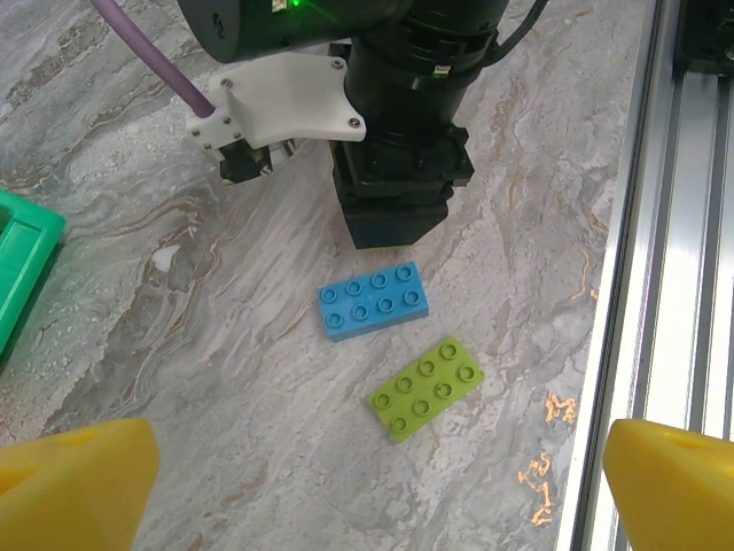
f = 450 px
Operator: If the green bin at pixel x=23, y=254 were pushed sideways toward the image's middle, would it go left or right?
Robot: right
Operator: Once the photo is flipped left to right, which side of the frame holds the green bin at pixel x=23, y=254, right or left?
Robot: right
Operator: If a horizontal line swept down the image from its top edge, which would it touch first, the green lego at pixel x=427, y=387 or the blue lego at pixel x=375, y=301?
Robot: the blue lego
